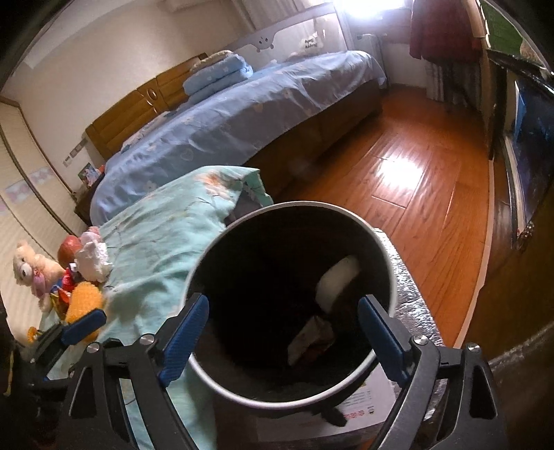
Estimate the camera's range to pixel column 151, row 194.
14.8 inches
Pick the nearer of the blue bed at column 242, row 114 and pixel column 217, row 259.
pixel column 217, row 259
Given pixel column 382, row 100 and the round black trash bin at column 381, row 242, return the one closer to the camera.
the round black trash bin at column 381, row 242
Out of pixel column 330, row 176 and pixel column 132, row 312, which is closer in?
pixel column 132, row 312
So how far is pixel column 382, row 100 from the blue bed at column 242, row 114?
59.5 inches
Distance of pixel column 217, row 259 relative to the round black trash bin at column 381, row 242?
6.8 inches
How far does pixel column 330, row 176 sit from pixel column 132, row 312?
38.1 inches
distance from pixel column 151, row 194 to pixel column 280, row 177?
23.7 inches
